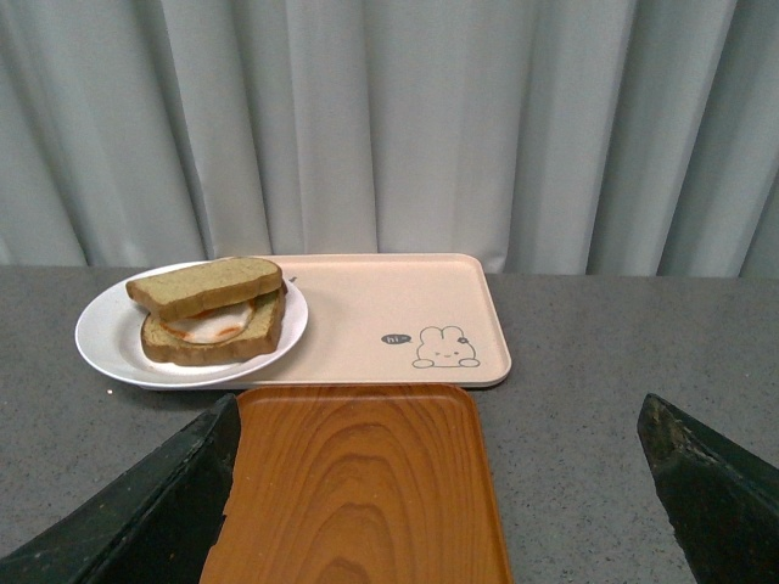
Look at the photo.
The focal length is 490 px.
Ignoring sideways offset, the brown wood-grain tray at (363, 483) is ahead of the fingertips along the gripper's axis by 17.1 centimeters.
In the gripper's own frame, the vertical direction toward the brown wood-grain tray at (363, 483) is down.
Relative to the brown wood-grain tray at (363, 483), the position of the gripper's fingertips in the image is higher.
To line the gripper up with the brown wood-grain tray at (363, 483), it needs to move 2.9 centimeters left.
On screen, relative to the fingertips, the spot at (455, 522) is lower.
